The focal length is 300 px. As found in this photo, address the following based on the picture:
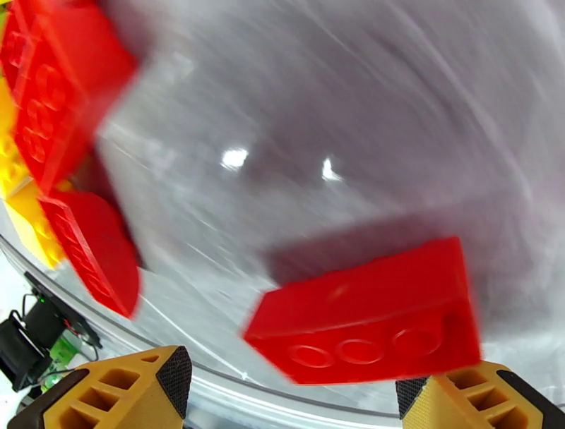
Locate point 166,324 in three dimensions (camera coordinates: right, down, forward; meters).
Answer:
(-0.074, 0.064, 0.158)

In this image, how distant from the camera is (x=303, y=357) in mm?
80

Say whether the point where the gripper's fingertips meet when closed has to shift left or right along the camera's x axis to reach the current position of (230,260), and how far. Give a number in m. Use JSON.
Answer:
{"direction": "left", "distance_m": 0.023}

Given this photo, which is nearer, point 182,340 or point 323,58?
point 323,58

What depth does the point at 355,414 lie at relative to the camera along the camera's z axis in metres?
0.186

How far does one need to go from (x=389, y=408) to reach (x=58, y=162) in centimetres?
20.0

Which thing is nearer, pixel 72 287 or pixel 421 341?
pixel 421 341

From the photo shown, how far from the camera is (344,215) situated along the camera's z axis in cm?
7.5

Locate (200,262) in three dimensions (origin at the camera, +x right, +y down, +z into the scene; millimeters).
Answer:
(-33, 17, 107)

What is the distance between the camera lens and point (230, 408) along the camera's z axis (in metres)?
0.250

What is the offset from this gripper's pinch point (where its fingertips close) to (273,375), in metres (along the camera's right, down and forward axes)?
(-0.012, 0.042, 0.063)

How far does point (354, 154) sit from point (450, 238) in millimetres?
33

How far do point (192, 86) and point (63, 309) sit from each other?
38.0cm

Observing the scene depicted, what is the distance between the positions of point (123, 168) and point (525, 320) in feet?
0.504

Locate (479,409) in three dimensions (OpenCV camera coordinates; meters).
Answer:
(0.055, 0.057, 0.058)

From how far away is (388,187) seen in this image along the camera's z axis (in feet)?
0.219

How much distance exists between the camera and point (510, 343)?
8.4 centimetres

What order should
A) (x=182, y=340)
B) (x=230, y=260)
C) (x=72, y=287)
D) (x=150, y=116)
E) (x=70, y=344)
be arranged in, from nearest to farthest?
(x=150, y=116) < (x=230, y=260) < (x=182, y=340) < (x=72, y=287) < (x=70, y=344)

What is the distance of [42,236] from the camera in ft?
0.312

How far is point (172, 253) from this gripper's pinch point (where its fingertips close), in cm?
6.3

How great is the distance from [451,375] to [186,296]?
11.2 centimetres

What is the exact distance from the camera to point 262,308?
0.091 m

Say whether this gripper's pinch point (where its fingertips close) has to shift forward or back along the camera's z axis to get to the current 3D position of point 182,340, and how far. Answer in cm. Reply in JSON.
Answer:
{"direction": "forward", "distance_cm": 7.6}

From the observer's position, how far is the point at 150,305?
15.0 centimetres

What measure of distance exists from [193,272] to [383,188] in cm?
8.0

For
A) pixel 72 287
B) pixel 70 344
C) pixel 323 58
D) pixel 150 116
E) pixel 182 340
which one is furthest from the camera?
pixel 70 344

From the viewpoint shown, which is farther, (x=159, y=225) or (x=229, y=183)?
(x=159, y=225)
